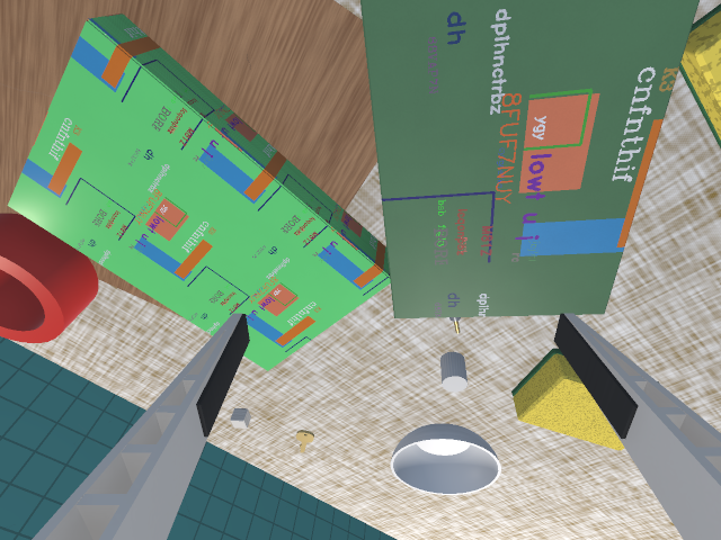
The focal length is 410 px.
- Taking the box at (515, 145) as the reference, how far behind it is the cap at (453, 371) in depth? [m]
- 0.182 m.
- Taking the sponge at (562, 403) as the reference, how far behind it is the key at (304, 438) in depth? [m]
- 0.137 m.
- Taking pixel (3, 47) as the reference, how far behind it is the cube at (240, 417) in depth? [m]
- 0.208 m.
- Taking the book at (190, 199) as the reference, how far behind it is the bowl at (445, 460) in depth? [m]
- 0.212 m.
- Taking pixel (304, 86) as the reference, how far behind it is pixel (426, 509) in depth? [m]
- 0.330 m.
- Estimate depth: pixel (42, 442). [m]
- 0.578 m.
- Does pixel (231, 506) sit beyond the 1 m mark from the camera? Write 1 for yes and 0 for no.
- 0
